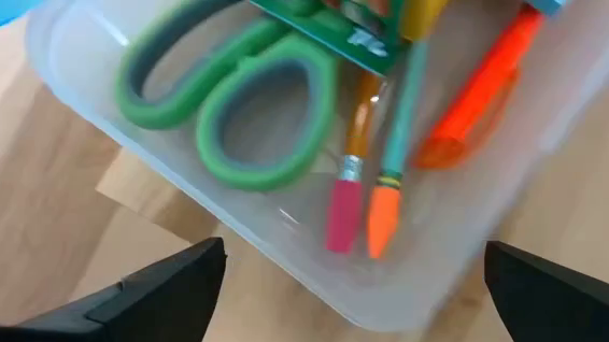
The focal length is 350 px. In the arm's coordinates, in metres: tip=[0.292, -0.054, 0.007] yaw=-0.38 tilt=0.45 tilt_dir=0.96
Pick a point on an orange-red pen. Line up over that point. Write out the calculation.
Orange-red pen: at (445, 148)
Where the gripper would land: (350, 252)
Offset right in the picture ≈ 0.035 m
Offset up in the picture ≈ 0.037 m
Picture right, in the arm's axes = (cos(yaw), sin(yaw)) = (cos(-0.38), sin(-0.38)) = (0.929, -0.371)
Picture up, in the arm's axes = (-sin(yaw), cos(yaw)) = (0.371, 0.929)
Move = offset right · picture right + offset up · picture up = 0.035 · (0.929, -0.371) + 0.037 · (0.371, 0.929) = (0.046, 0.021) m
Goal = tip + move = (0.292, -0.054) + (0.046, 0.021) = (0.338, -0.033) m
Length of the move = √(0.046² + 0.021²) = 0.051 m
Lined up before the move (within 0.02 m)? 0.051 ≥ 0.02, so no
